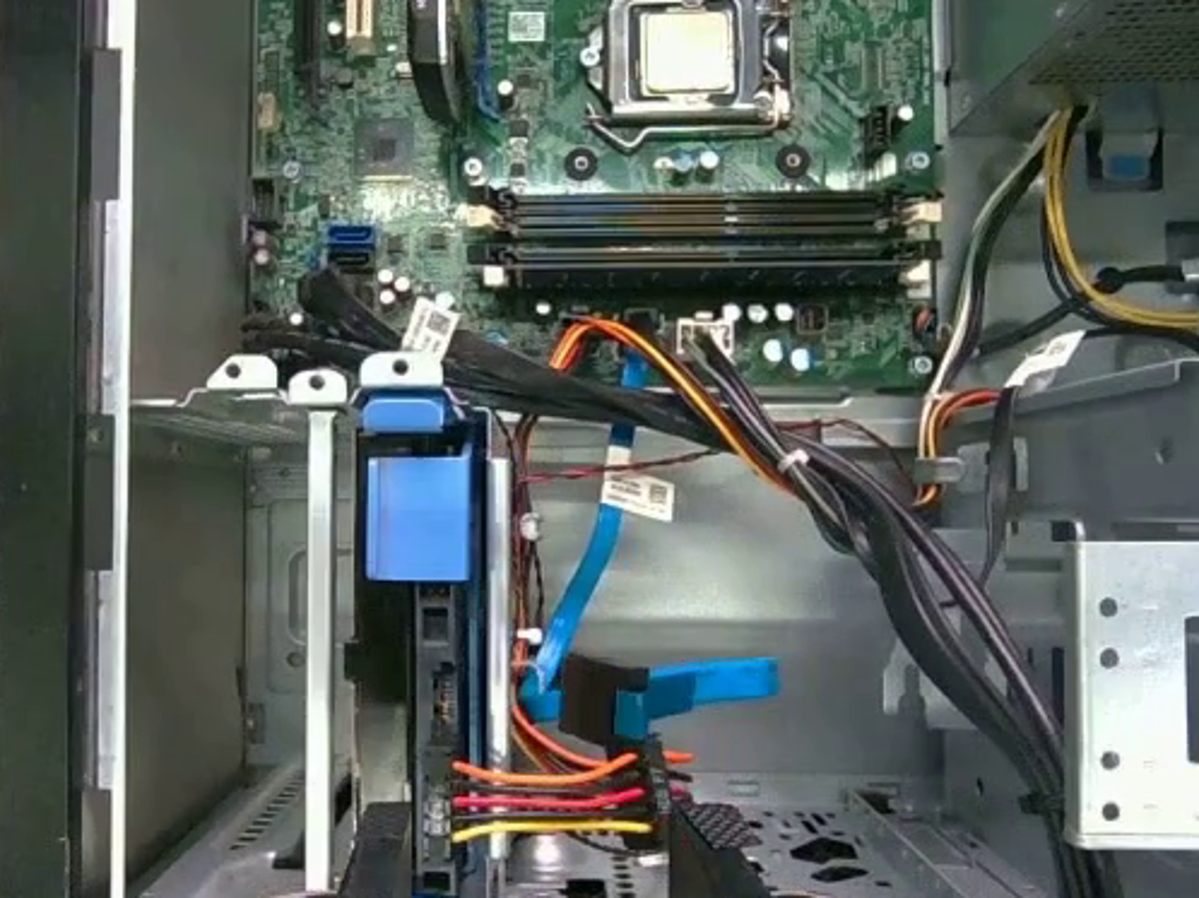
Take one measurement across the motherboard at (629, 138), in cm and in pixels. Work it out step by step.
Actual size ≈ 24.6 cm
Edges: (256, 138), (937, 138)
Apparent size = 937 − 256 = 681 px
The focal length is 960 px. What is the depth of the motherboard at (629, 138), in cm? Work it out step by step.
Depth = focal length × actual size / apparent size = 960 × 24.6 / 681 = 34.7 cm
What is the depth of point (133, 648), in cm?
23.9
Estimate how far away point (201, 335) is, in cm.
27.9
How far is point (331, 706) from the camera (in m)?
0.21
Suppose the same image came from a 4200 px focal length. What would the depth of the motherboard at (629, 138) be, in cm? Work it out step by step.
Depth = focal length × actual size / apparent size = 4200 × 24.6 / 681 = 151.7 cm
